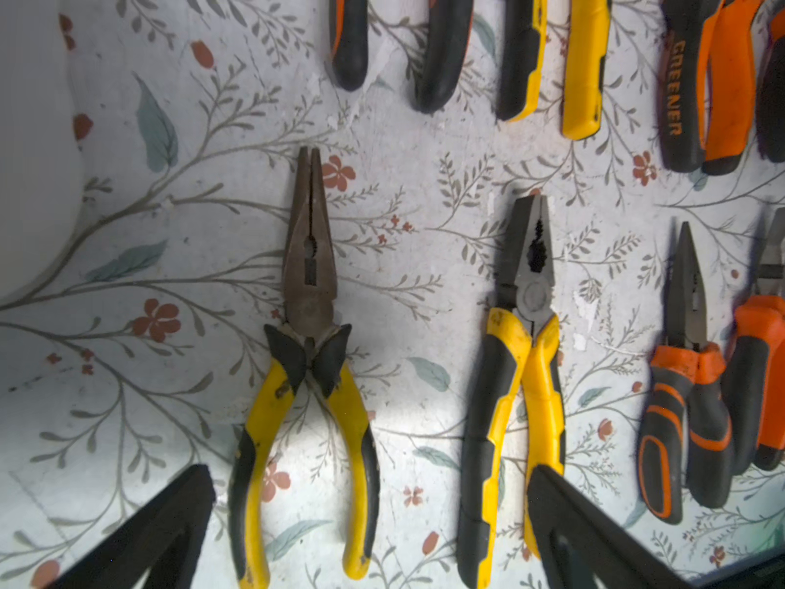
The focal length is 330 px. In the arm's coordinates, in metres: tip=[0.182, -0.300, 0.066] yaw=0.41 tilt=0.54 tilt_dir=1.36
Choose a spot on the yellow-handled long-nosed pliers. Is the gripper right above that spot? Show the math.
Yellow-handled long-nosed pliers: at (310, 285)
Spot straight below the gripper: (342, 434)
Gap right in the picture ≈ -0.010 m
Gap up in the picture ≈ 0.052 m
Picture right, in the arm's axes = (cos(yaw), sin(yaw)) = (cos(0.41), sin(0.41)) = (0.917, 0.399)
Picture up, in the arm's axes = (-sin(yaw), cos(yaw)) = (-0.399, 0.917)
Move = gap right × picture right + gap up × picture up = -0.010 × (0.917, 0.399) + 0.052 × (-0.399, 0.917) = (-0.030, 0.044) m
Target = tip + move = (0.182, -0.300) + (-0.030, 0.044) = (0.152, -0.256) m
Length of the move = √((-0.030)² + 0.044²) = 0.053 m
Lined up (within 0.02 m)? 0.053 ≥ 0.02, so no
